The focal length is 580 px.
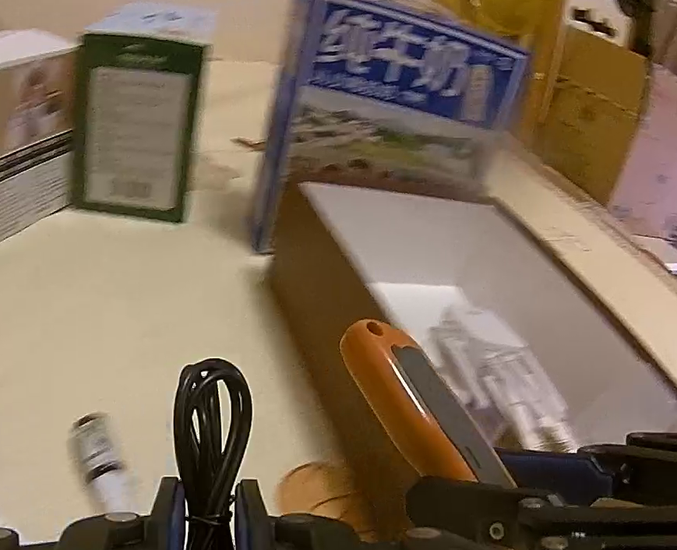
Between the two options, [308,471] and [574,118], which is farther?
[574,118]

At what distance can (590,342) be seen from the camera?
491 millimetres

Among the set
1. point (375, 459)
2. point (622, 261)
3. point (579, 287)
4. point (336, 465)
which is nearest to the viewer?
point (375, 459)

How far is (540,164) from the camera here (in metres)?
1.254

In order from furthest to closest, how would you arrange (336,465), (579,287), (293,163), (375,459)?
1. (293,163)
2. (579,287)
3. (336,465)
4. (375,459)

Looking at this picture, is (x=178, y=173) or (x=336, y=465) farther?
(x=178, y=173)

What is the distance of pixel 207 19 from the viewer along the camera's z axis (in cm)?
66.3

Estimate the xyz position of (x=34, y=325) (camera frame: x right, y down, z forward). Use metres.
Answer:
(-0.244, 0.037, 0.423)

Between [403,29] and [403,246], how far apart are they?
0.723ft

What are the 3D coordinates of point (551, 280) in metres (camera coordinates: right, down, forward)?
(0.209, 0.000, 0.543)

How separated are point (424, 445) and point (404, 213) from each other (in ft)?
1.373

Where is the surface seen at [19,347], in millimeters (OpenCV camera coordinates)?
(-245, 52, 398)

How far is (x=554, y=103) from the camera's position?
129.4cm

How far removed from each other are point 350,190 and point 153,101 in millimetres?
212

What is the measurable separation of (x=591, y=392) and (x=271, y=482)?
11.89 inches

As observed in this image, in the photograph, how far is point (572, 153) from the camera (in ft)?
4.156

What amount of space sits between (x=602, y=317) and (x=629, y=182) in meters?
0.868

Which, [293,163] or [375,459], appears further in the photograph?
[293,163]

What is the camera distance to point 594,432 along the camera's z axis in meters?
0.474

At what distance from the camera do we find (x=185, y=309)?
495mm

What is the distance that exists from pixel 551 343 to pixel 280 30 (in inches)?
41.69

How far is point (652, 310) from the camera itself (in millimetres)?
839

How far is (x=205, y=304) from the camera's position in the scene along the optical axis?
509 mm
